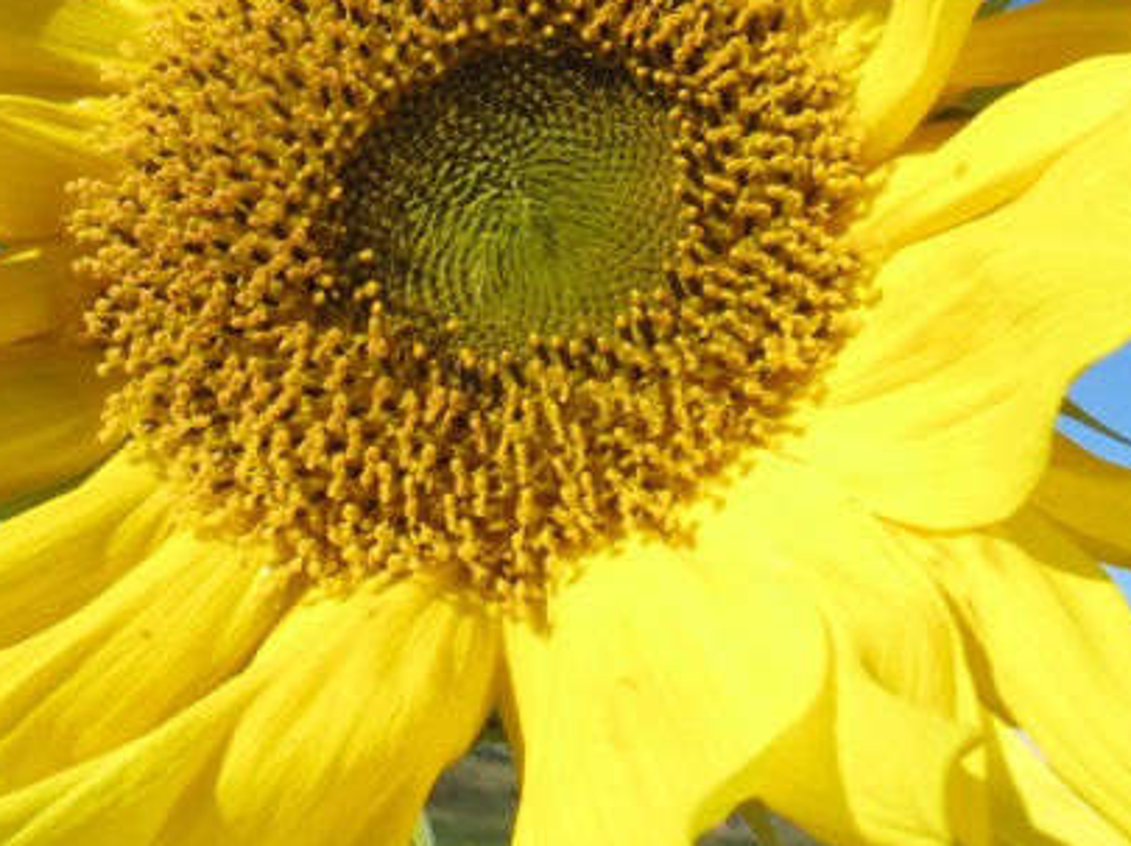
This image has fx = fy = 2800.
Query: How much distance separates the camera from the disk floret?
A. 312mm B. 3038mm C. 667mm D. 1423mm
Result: A.
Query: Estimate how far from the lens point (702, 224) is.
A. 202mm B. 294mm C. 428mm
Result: B.
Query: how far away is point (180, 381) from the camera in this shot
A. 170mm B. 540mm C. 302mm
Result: C.
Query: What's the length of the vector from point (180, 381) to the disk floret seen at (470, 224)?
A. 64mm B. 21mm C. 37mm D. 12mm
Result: C.
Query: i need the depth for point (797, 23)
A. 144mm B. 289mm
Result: B.
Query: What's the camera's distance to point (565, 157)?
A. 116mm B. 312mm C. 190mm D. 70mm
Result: B.
